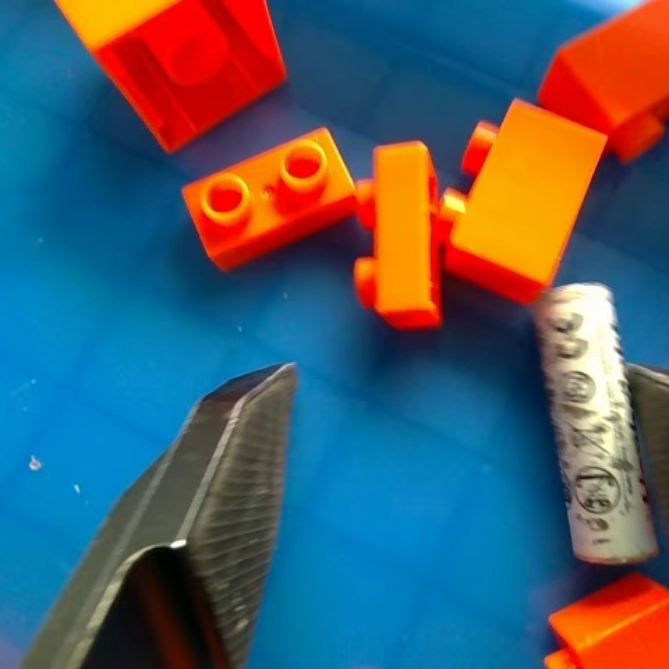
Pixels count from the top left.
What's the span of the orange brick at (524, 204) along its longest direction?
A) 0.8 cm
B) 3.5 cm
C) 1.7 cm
B) 3.5 cm

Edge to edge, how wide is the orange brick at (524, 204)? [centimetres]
2.0 cm

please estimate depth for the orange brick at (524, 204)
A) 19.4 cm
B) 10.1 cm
B) 10.1 cm

